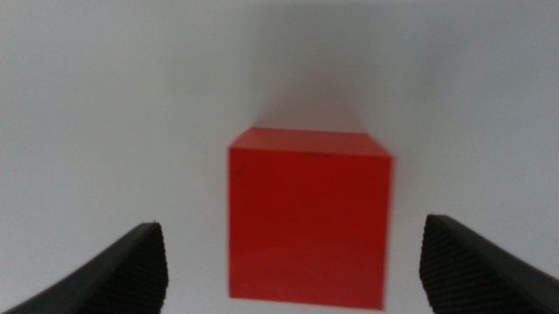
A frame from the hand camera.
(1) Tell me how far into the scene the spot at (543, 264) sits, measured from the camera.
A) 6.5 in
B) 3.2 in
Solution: A) 6.5 in
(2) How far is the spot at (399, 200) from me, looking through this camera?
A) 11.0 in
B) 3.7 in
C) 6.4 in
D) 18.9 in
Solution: C) 6.4 in
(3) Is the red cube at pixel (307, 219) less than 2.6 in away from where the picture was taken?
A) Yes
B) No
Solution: B) No
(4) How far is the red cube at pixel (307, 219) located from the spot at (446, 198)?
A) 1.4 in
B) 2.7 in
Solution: B) 2.7 in
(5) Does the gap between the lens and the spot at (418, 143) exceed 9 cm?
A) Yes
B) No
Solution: A) Yes
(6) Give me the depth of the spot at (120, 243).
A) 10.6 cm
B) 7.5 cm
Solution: A) 10.6 cm
